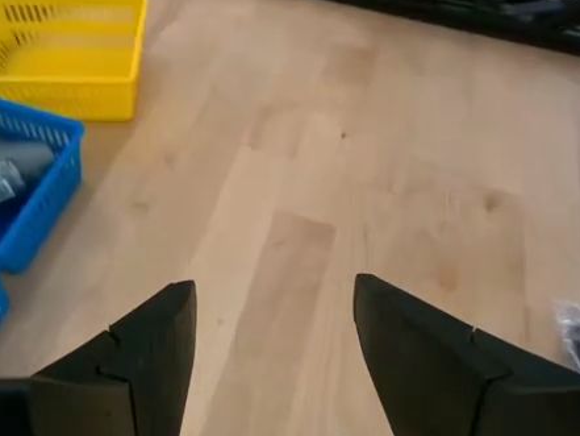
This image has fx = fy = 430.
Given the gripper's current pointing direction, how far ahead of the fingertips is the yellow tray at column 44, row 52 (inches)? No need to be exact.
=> About 14 inches
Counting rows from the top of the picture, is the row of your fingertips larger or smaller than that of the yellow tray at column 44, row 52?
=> Larger
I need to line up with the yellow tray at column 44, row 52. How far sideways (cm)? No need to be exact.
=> Left by 20 centimeters
